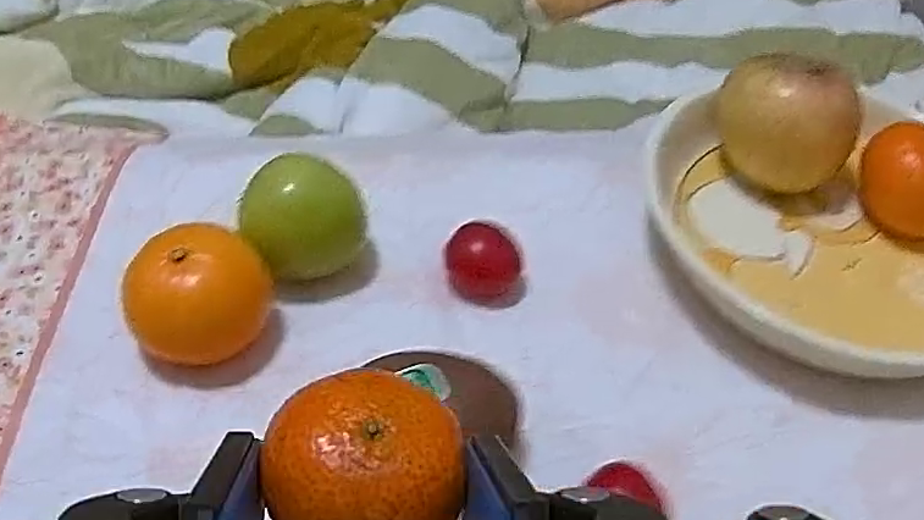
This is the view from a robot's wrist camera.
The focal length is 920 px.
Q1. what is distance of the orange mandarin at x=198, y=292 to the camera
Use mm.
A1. Depth: 340mm.

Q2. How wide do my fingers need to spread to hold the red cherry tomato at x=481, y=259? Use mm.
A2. Just about 32mm.

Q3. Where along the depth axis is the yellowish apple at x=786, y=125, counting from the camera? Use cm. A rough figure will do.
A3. 38cm, roughly.

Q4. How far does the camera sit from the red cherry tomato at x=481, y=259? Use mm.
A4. Estimated at 374mm.

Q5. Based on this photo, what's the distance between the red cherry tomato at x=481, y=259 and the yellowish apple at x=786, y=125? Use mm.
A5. The distance is about 156mm.

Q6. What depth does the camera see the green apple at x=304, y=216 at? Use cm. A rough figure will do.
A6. The depth is 37cm.

